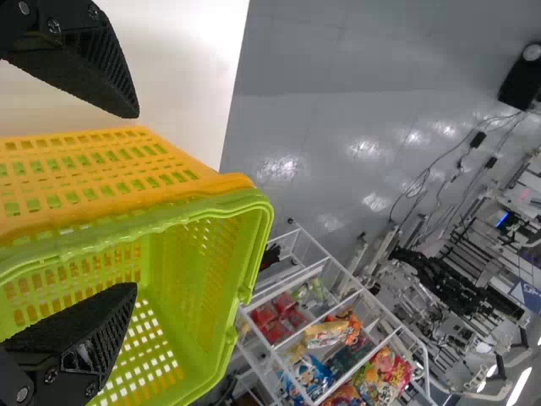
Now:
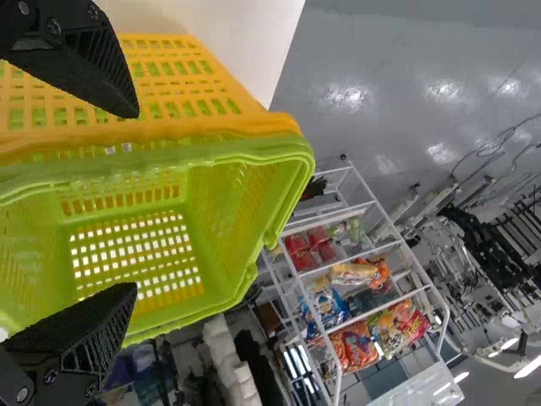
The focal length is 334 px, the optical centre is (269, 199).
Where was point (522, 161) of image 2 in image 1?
[444, 196]
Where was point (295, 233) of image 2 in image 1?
[260, 306]
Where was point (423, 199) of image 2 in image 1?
[372, 246]
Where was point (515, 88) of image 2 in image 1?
[418, 136]
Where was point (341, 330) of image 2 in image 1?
[328, 398]
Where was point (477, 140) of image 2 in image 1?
[403, 184]
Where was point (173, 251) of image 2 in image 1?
[143, 339]
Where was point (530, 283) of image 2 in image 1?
[486, 305]
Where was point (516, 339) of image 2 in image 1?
[495, 364]
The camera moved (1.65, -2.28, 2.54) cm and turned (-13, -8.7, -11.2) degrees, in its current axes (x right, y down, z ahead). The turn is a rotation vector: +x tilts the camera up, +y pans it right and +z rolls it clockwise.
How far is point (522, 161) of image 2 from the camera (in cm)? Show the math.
Same point in image 1: (444, 196)
Lens distortion: small
Corrected for the turn = (444, 196) rotated by (13, 8.7, 11.2) degrees = (523, 159)
Parallax in y = 159 − 161 = -2 px, too small to triangulate
Estimated depth ≈ 412.1 cm
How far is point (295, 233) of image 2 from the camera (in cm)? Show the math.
Same point in image 1: (260, 306)
Lens distortion: small
Corrected for the turn = (260, 306) rotated by (13, 8.7, 11.2) degrees = (297, 229)
Parallax in y = 229 − 233 = -4 px, too small to triangulate
Estimated depth ≈ 184.6 cm
